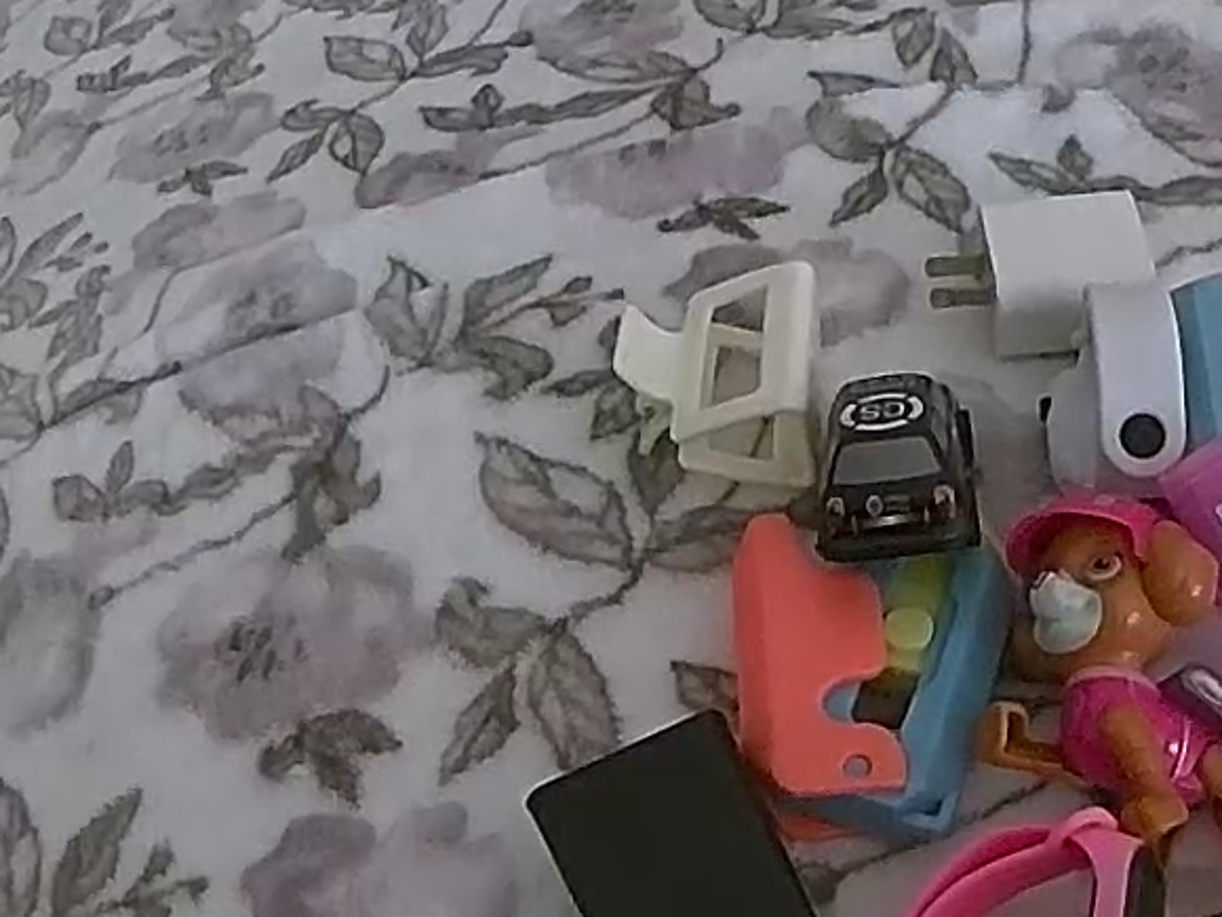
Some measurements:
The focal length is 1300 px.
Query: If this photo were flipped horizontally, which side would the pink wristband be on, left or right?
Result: left
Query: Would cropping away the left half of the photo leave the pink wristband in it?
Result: yes
